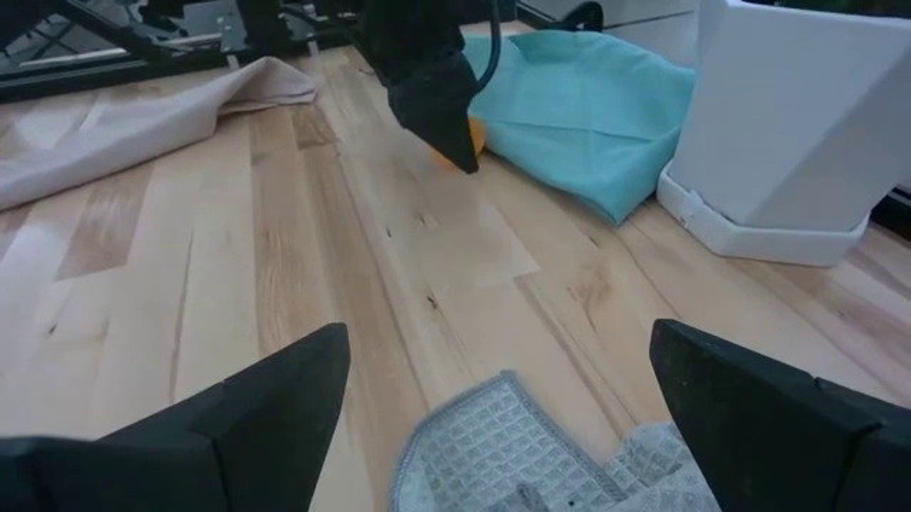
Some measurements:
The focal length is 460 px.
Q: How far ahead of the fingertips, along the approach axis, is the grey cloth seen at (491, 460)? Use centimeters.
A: Approx. 5.5 cm.
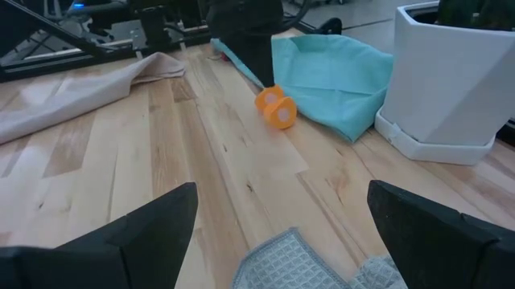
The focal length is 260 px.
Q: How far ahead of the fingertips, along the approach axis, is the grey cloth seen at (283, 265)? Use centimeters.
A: Approx. 6.0 cm.
